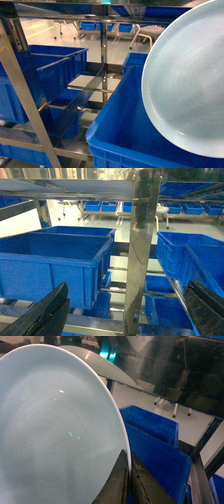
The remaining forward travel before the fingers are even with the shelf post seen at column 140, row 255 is 0.150 m.
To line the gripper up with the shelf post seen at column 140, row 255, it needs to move 0.039 m right.
